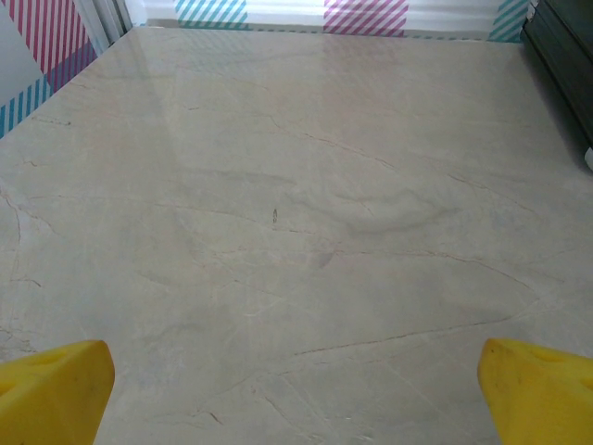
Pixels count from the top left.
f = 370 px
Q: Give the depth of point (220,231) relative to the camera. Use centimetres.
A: 20.4
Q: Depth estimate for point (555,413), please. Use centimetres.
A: 6.9
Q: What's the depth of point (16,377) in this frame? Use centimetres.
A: 7.3
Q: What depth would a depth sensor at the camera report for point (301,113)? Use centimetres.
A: 28.1
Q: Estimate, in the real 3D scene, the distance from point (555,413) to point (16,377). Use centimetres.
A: 10.7
